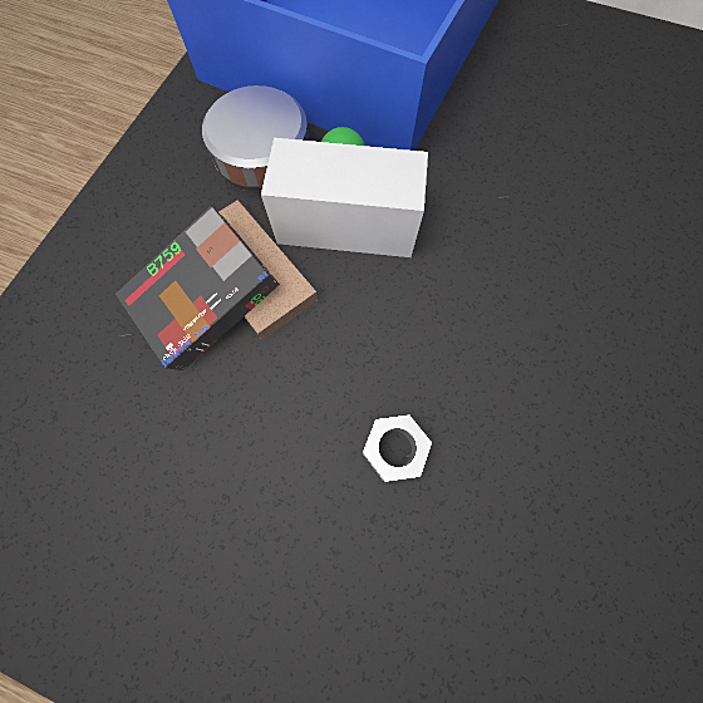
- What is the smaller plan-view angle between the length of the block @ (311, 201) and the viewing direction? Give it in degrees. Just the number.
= 83
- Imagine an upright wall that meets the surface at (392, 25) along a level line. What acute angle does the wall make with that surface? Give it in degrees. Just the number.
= 90
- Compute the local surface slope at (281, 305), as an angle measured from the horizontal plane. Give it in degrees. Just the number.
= 1
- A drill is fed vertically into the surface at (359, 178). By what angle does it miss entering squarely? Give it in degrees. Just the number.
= 0
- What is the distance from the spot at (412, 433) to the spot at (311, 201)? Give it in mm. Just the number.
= 167
